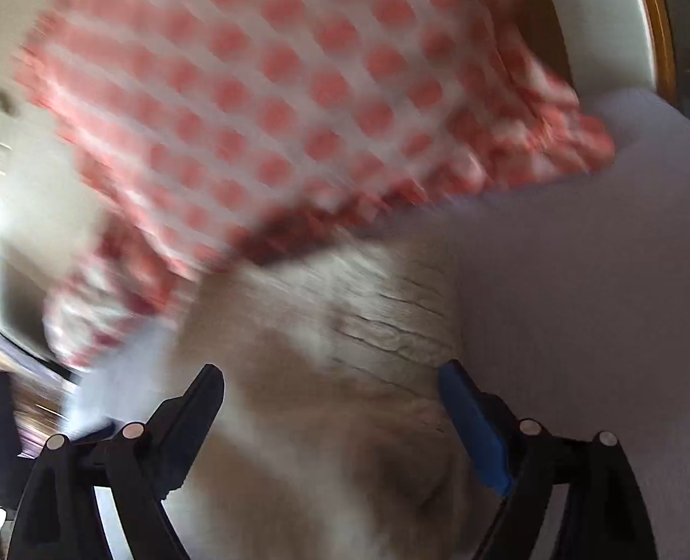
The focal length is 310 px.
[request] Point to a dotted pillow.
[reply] column 283, row 99
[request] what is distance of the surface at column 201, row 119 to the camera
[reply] 20.2 cm
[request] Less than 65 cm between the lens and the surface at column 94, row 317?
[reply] yep
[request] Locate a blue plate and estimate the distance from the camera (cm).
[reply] I can't see the blue plate here.
